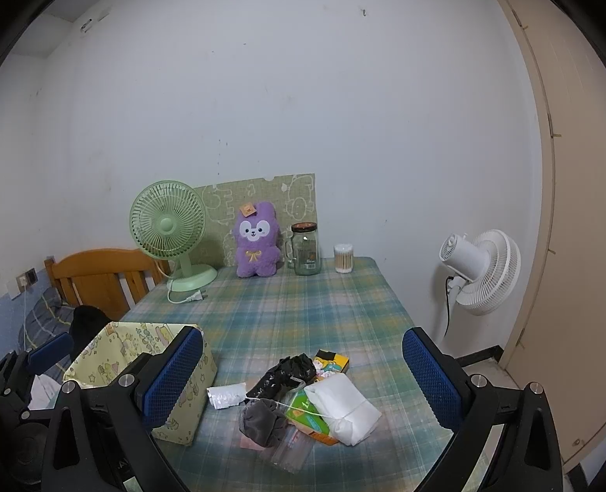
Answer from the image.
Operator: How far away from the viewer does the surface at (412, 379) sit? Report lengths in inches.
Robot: 11.4 inches
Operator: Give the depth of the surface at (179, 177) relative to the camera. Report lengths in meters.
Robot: 0.708 meters
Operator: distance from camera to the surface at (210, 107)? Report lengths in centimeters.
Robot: 64.0 centimeters
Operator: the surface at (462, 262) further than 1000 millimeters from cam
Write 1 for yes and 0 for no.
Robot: 0
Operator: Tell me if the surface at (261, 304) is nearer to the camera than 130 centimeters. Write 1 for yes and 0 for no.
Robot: 1
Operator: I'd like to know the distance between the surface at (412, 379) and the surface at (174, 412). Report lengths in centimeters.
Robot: 32.3 centimeters
